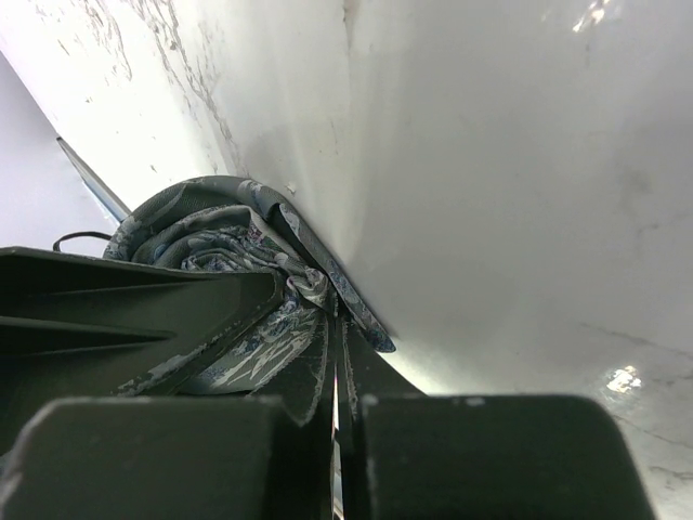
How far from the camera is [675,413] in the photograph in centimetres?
6.9

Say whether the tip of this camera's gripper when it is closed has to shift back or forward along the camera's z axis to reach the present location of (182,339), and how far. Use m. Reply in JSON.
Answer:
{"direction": "back", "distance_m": 0.033}

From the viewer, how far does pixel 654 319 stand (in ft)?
0.201

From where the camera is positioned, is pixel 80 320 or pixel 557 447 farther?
pixel 80 320

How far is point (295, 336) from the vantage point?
0.138 meters

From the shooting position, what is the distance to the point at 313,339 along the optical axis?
11.3cm

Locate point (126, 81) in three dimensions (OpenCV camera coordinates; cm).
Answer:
(-9.8, -8.0, 18.8)

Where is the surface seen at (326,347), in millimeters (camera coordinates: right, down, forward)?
(-5, 22, 107)

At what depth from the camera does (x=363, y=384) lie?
0.084 metres

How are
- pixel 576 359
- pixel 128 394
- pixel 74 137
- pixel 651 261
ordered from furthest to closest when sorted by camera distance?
pixel 74 137 > pixel 128 394 > pixel 576 359 > pixel 651 261

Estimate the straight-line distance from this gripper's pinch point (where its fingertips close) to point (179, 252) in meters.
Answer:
0.061

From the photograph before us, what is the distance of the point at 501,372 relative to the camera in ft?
0.329

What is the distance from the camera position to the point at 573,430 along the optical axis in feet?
0.105

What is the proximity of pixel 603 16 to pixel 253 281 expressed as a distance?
10.8cm

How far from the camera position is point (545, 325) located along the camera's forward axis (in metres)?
0.079

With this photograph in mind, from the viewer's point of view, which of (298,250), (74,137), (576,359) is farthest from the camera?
(74,137)

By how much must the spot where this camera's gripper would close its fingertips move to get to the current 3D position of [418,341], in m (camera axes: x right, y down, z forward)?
(0.024, 0.003, -0.025)

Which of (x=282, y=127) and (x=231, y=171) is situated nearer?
(x=282, y=127)

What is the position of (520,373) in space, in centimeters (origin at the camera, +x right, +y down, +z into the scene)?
(4.0, 2.5, 9.5)

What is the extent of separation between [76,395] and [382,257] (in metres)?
0.085

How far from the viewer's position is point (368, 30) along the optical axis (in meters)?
0.069

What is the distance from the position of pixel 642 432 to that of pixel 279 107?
102 mm

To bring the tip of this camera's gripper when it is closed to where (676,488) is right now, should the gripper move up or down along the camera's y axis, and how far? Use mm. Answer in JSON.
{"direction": "down", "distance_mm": 22}

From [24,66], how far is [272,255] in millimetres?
442

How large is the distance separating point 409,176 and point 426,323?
1.84 inches

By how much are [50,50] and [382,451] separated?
0.342 metres

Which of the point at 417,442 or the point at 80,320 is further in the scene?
the point at 80,320
